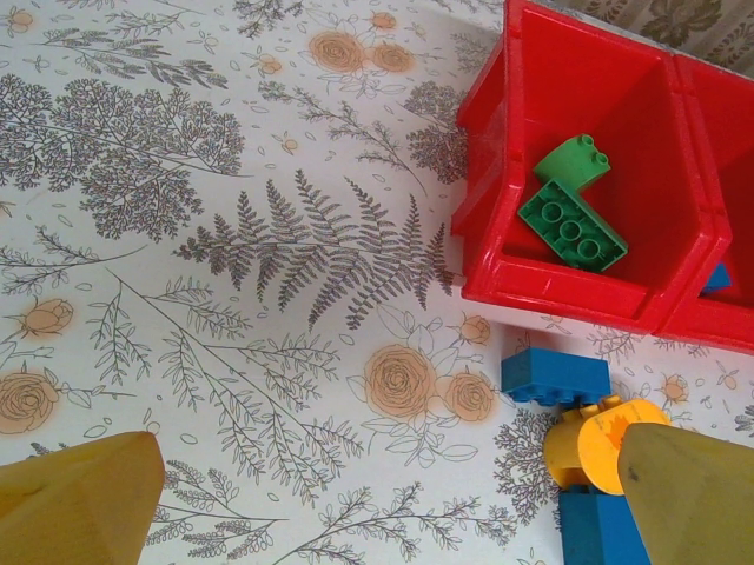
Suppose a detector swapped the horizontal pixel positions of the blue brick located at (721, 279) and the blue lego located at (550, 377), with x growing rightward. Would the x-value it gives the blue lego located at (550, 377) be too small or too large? too large
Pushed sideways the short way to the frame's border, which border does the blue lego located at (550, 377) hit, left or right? right
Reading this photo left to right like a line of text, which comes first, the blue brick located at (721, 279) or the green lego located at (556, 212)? the green lego
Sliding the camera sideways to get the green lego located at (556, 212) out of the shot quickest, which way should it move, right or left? left
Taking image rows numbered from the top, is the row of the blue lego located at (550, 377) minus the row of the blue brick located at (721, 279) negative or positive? positive
